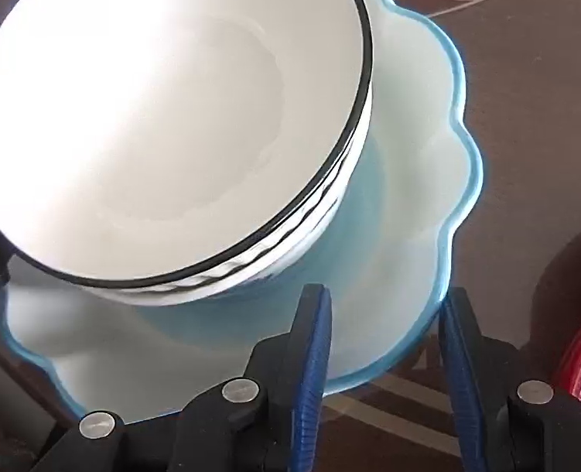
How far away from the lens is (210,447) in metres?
0.069

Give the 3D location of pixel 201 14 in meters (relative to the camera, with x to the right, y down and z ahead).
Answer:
(-0.029, -0.066, 0.134)

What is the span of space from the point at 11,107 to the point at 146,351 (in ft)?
0.289

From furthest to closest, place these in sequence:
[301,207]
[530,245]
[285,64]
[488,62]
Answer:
1. [488,62]
2. [530,245]
3. [285,64]
4. [301,207]

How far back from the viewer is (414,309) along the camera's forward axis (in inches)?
4.35

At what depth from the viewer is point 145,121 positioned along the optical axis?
0.447 ft

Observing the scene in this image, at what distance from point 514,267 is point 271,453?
0.411ft

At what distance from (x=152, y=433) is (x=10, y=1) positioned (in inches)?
14.67

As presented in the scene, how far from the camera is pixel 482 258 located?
165 millimetres

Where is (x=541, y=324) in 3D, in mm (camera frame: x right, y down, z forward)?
(88, 34, 152)

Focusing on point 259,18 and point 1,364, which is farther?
point 1,364

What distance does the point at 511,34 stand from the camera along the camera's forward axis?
0.637ft

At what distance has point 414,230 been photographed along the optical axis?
124 millimetres

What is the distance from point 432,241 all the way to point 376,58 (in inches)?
2.68

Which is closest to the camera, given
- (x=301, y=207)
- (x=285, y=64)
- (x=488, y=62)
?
(x=301, y=207)

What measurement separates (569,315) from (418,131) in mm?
89

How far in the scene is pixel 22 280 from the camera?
5.93 inches

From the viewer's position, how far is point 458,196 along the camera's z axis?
0.117 meters

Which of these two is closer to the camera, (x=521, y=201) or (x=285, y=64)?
(x=285, y=64)

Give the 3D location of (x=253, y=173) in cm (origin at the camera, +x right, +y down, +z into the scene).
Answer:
(-1.0, -1.6, 12.4)

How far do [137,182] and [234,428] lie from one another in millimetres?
83

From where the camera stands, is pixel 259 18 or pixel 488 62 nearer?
pixel 259 18

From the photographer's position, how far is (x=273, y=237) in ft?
0.331
